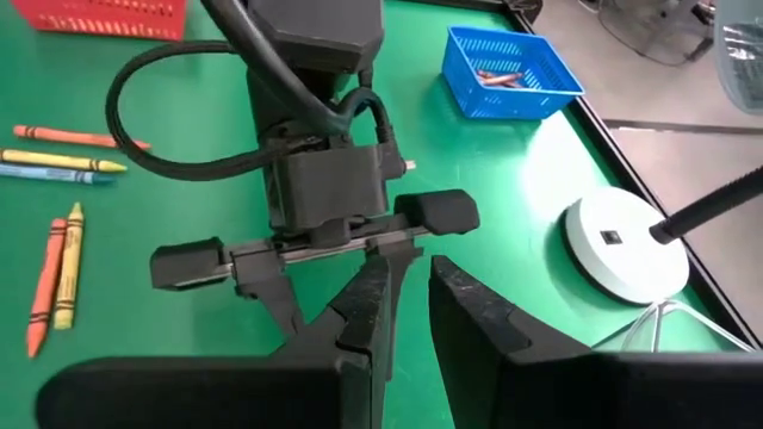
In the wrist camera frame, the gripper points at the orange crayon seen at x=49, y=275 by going down.
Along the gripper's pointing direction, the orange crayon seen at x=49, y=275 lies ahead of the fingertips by 0.120 m.
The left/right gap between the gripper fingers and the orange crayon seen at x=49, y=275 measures 0.222 m left.
